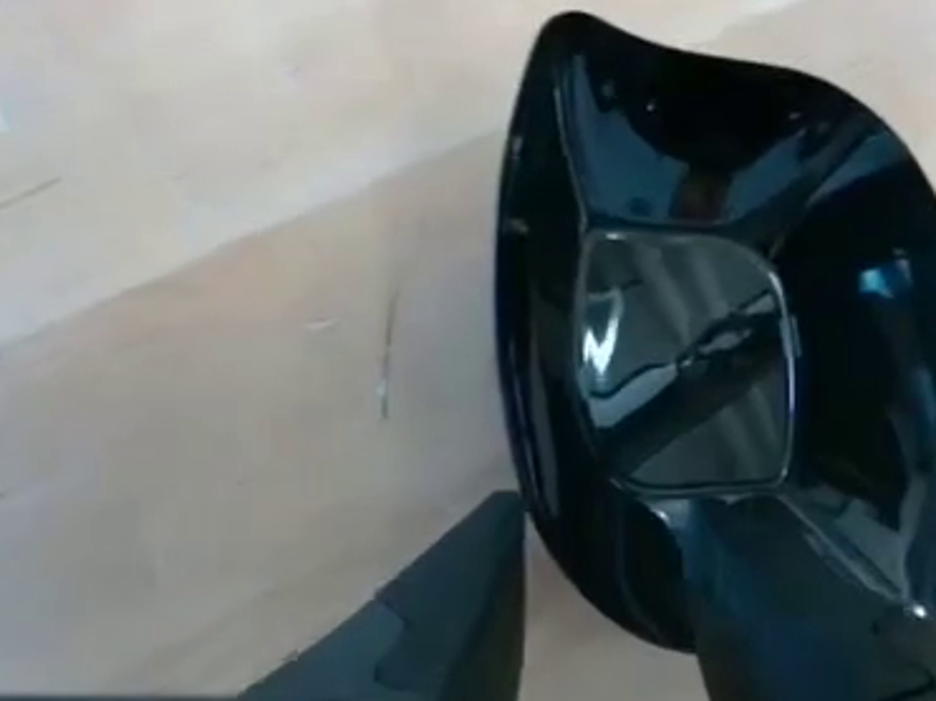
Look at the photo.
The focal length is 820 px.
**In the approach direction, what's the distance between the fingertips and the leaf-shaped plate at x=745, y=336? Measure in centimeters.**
0.8 centimeters

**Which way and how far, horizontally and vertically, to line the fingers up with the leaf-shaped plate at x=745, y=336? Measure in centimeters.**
right: 1.6 centimeters and up: 2.6 centimeters

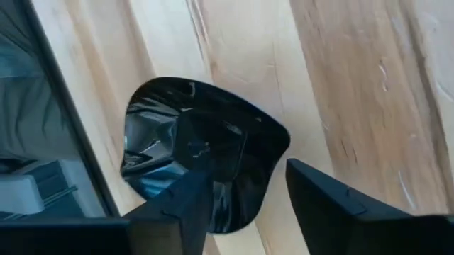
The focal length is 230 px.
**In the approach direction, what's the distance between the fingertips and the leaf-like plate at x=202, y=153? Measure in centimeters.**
0.7 centimeters

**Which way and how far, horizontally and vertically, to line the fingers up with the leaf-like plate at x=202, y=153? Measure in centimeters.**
left: 2.5 centimeters and up: 0.3 centimeters

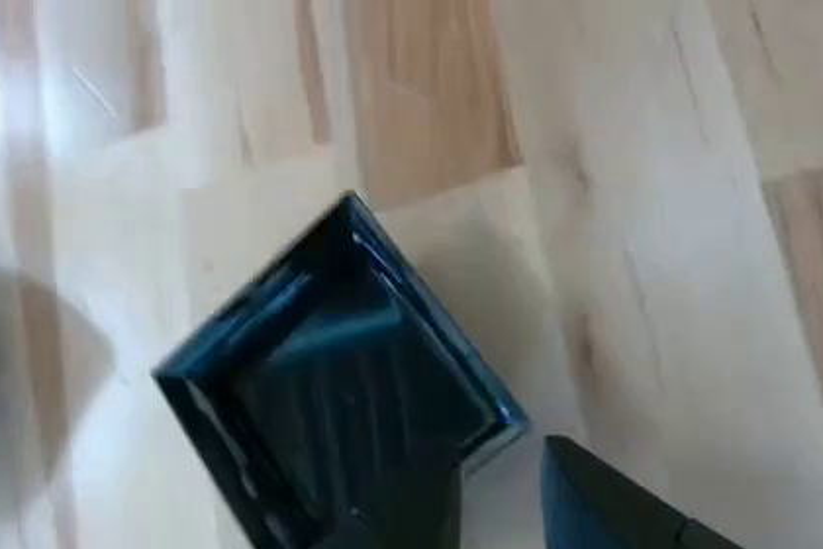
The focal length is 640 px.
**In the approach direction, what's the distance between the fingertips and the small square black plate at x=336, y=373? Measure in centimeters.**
3.3 centimeters

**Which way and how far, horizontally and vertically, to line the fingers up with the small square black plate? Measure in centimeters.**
left: 3.6 centimeters and up: 0.5 centimeters

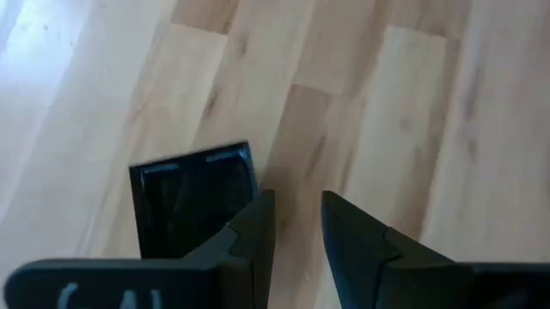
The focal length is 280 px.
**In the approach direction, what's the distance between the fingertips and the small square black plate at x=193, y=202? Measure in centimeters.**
3.1 centimeters

